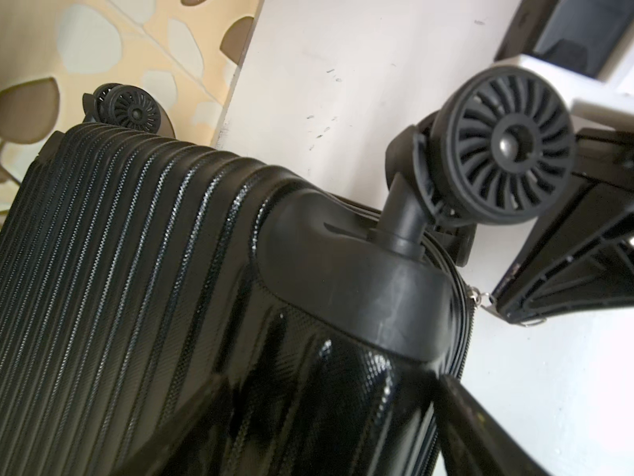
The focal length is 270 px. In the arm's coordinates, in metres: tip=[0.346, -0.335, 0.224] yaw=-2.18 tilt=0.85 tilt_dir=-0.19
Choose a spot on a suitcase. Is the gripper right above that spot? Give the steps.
Suitcase: at (178, 268)
Where the gripper would land: (331, 386)
Offset right in the image: about -0.071 m
Offset up in the image: about 0.043 m
Image right, in the arm's axes = (cos(yaw), sin(yaw)) = (cos(-2.18), sin(-2.18)) = (-0.572, -0.820)
Image up, in the arm's axes = (-sin(yaw), cos(yaw)) = (0.820, -0.572)
Move = offset right * image right + offset up * image up = -0.071 * (-0.572, -0.820) + 0.043 * (0.820, -0.572) = (0.076, 0.034) m
Target = tip + move = (0.346, -0.335) + (0.076, 0.034) = (0.422, -0.301) m
Length of the move = sqrt(0.076^2 + 0.034^2) = 0.083 m
Lined up (within 0.02 m)? 0.083 >= 0.02, so no
